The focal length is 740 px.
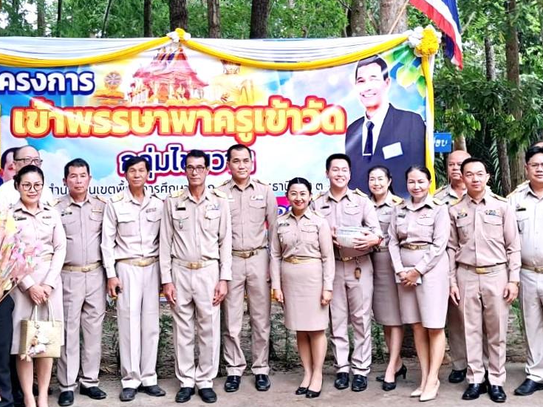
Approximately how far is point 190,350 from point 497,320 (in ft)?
6.03

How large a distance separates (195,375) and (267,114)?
6.13ft

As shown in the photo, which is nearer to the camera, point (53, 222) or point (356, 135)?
point (53, 222)

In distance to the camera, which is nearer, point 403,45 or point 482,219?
point 482,219

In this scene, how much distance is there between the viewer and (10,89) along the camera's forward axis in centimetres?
503

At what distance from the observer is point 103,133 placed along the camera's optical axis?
510 centimetres

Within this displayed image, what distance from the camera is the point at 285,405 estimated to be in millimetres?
4341

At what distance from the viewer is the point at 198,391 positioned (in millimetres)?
4555

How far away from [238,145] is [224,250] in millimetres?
661

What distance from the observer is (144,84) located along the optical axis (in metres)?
5.16

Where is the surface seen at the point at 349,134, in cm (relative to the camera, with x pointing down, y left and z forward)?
(-50, -55, 530)

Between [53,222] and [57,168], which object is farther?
[57,168]

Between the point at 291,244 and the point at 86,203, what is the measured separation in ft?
4.21

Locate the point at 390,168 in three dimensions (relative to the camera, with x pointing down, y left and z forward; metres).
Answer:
(-0.25, -0.84, 5.32)

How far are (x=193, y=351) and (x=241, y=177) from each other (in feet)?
3.71

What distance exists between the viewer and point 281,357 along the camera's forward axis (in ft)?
18.2

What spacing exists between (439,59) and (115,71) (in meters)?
4.55

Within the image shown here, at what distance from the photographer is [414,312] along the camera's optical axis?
4.53m

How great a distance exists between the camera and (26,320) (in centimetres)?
387

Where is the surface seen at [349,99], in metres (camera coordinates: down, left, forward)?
(-0.75, -0.56, 5.31)

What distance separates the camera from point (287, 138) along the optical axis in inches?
206
